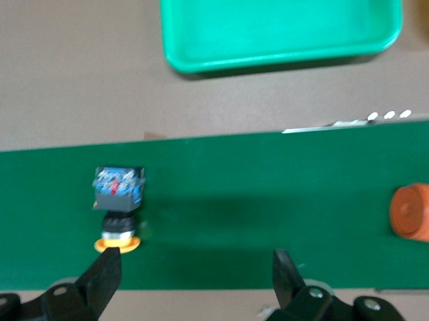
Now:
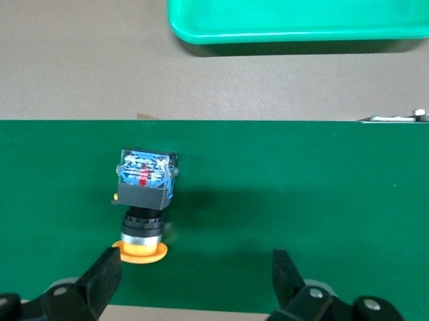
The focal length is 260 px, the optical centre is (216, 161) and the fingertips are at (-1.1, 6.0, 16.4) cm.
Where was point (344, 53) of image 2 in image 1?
[314, 69]
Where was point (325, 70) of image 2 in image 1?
[299, 84]
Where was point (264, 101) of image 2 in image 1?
[249, 114]
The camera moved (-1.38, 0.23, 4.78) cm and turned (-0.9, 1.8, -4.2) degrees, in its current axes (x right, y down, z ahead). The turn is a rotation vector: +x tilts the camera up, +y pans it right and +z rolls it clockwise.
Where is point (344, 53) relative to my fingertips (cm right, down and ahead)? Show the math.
In image 1: (314, 69)
Lens distortion: small
With the camera's turn undone = (314, 69) rotated by (0.9, -1.8, 4.2) degrees = (312, 73)
Disparity in x = 312 - 344 = -32 px
Pixels from centre = 312 - 216 = 96 px
Depth = (focal length × move right - pixels from centre × move ahead) / disparity = (260 × (-1.38) - 96 × 4.78) / (-32) = (-358.8 - 458.88) / (-32) = -817.68 / (-32) = 25.6 cm
Right of the camera ≈ 12.8 cm
Down from the camera ≈ -10.8 cm
Offset = (right, down, depth) - fingertips = (12.8, -10.8, 25.6) - (-1.1, 6.0, 16.4) = (13.9, -16.8, 9.2) cm
Would closing now pinch that exact spot? no
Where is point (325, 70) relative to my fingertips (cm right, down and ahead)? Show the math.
In image 1: (299, 84)
Lens distortion: small
With the camera's turn undone = (299, 84) rotated by (0.9, -1.8, 4.2) degrees = (296, 86)
Disparity in x = 296 - 325 = -29 px
Pixels from centre = 296 - 216 = 80 px
Depth = (focal length × move right - pixels from centre × move ahead) / disparity = (260 × (-1.38) - 80 × 4.78) / (-29) = (-358.8 - 382.4) / (-29) = -741.2 / (-29) = 25.6 cm
Right of the camera ≈ 10.8 cm
Down from the camera ≈ -9.1 cm
Offset = (right, down, depth) - fingertips = (10.8, -9.1, 25.6) - (-1.1, 6.0, 16.4) = (11.9, -15.1, 9.2) cm
Would closing now pinch that exact spot? no
